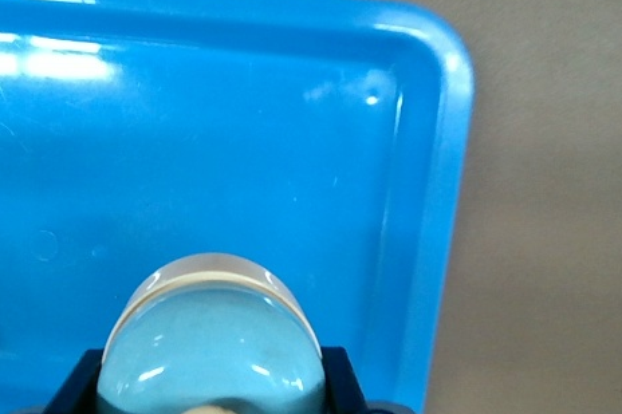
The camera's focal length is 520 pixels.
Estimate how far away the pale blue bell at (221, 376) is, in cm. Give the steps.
True span ≈ 5.5 cm
Edge pixels: (99, 376), (325, 376)
Span in pixels = 325 − 99 = 226 px
Depth = focal length × true span ÷ span in pixels = 520 × 5.5 ÷ 226 = 12.7 cm
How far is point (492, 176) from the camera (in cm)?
25.2
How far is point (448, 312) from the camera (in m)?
0.263
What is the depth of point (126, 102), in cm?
25.7
